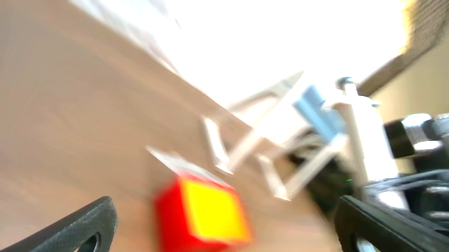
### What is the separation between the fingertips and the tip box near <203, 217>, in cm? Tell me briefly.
Something like 19.7 cm.

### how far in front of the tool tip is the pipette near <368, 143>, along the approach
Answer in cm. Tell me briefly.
Around 15.8 cm forward.

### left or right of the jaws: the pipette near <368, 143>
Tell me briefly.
I'd say right.

